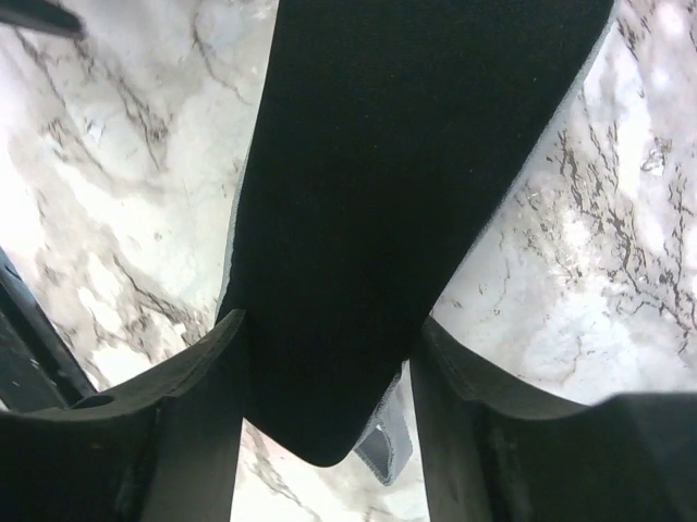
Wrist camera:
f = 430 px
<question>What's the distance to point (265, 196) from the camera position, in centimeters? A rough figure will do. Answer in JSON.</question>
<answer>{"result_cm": 12}</answer>
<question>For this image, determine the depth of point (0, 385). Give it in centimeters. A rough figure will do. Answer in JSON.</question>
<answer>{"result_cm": 25}</answer>
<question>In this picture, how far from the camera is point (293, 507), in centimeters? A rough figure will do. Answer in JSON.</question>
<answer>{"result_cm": 23}</answer>
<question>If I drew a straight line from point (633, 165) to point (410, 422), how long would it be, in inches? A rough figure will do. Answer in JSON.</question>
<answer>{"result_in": 5}</answer>
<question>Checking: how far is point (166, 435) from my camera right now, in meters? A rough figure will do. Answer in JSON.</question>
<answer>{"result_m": 0.07}</answer>
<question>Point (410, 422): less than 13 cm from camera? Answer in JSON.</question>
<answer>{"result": false}</answer>
